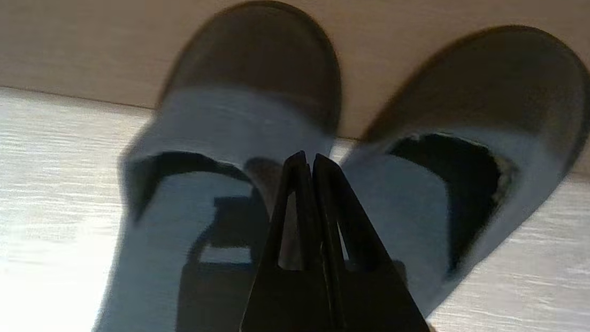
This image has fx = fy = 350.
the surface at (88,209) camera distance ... 18.2 centimetres
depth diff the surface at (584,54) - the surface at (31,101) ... 5.5 centimetres
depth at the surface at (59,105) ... 19.9 centimetres
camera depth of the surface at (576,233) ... 20.7 centimetres
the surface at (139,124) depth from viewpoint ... 20.1 centimetres
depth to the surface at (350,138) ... 21.6 centimetres
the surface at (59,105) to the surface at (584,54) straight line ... 35.1 centimetres
